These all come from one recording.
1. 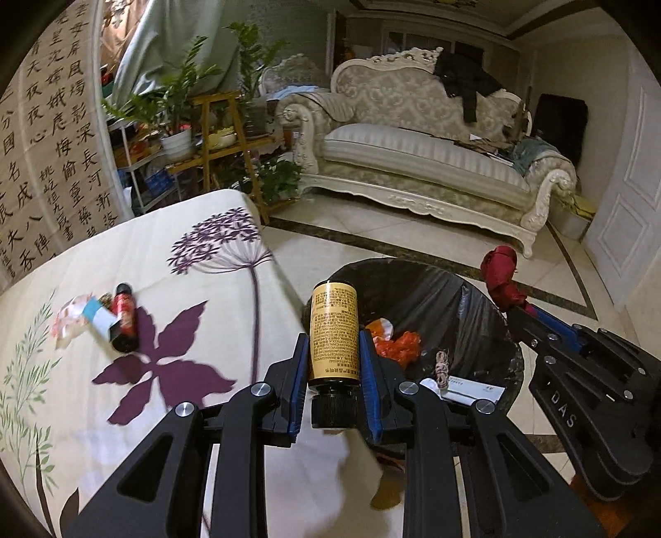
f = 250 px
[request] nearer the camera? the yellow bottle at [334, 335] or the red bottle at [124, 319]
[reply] The yellow bottle
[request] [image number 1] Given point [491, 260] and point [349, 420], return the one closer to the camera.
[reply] Point [349, 420]
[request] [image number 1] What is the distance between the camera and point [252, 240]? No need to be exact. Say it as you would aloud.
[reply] Twenty-six centimetres
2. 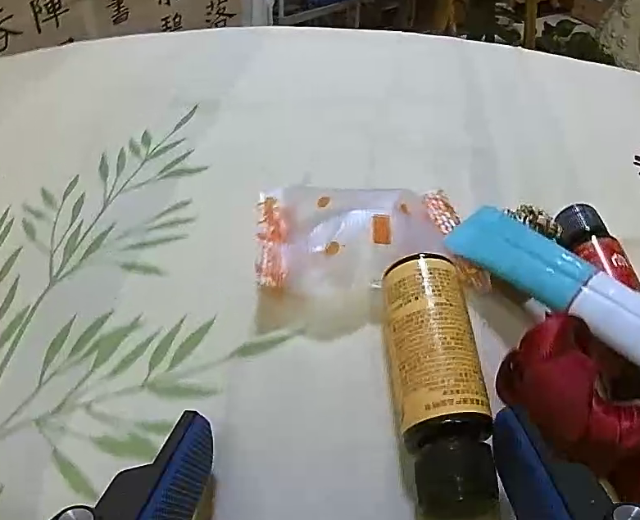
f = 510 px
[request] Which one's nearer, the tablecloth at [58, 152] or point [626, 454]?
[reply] Point [626, 454]
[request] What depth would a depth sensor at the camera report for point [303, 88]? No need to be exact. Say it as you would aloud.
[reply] Twenty-six centimetres
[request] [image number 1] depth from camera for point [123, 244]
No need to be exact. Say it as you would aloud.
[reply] Twenty-six centimetres
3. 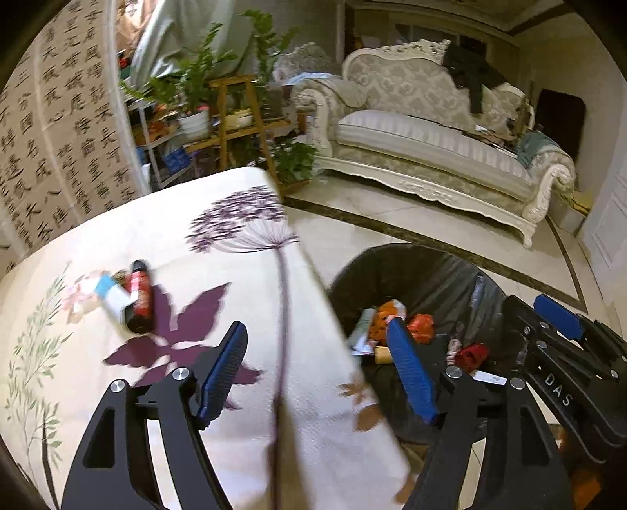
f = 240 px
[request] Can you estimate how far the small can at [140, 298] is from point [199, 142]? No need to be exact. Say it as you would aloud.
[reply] One hundred three centimetres
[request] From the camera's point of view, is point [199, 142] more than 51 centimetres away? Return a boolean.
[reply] True
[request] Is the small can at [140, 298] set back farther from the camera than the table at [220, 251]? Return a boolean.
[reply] False
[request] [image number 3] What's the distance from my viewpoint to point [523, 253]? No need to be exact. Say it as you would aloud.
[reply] One hundred twelve centimetres
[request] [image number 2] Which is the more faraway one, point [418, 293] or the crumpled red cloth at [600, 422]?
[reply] Point [418, 293]
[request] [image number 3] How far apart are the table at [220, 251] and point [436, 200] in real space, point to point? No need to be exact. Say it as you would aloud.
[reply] One hundred forty-four centimetres
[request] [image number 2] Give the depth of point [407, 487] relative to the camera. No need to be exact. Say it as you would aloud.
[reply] Twelve centimetres
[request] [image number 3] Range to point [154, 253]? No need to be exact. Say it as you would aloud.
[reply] Twenty-one centimetres
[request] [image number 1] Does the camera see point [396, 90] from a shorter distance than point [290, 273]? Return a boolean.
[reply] False
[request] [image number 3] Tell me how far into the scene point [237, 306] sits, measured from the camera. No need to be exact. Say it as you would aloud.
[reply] Seventeen centimetres
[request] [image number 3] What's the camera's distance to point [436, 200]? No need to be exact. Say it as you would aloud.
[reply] One hundred thirty-two centimetres
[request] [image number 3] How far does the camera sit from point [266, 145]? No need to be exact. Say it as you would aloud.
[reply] One hundred eleven centimetres
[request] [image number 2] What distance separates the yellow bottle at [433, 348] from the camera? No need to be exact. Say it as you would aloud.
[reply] Twelve centimetres
